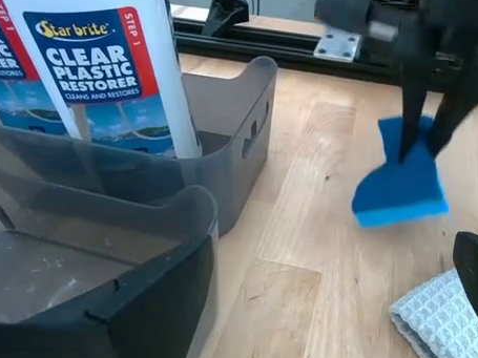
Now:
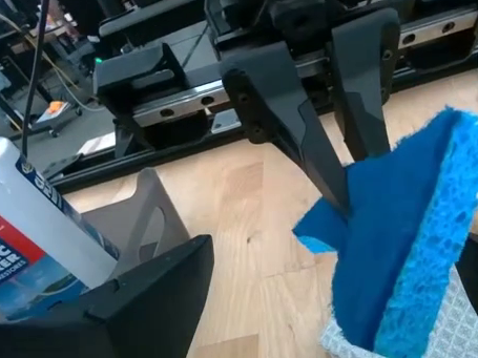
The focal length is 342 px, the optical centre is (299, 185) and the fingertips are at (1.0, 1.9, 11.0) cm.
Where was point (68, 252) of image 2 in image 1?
[170, 105]
